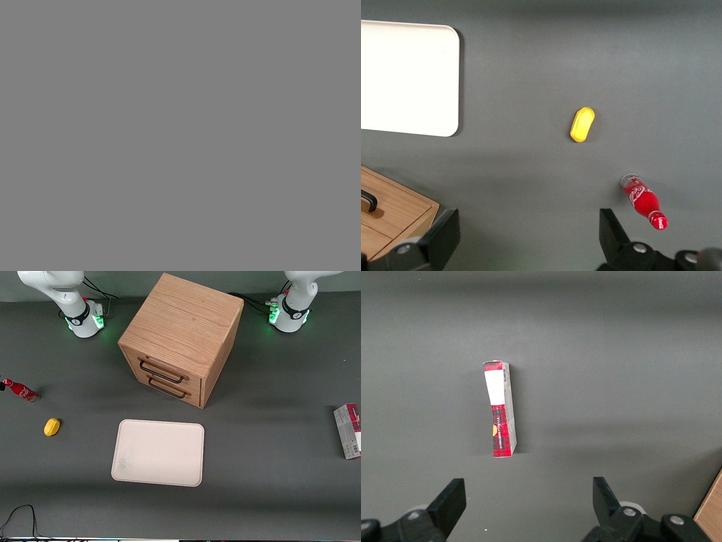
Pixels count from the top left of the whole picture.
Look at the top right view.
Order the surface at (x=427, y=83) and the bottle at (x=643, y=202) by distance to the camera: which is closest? the bottle at (x=643, y=202)
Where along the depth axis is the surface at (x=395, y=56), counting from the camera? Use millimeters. about 572 mm
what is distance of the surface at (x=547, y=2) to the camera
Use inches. about 20.9 in
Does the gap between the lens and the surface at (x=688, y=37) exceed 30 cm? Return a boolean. true
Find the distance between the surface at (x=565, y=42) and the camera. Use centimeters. about 54.5 cm
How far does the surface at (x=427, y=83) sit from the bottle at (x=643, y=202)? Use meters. about 0.562 m
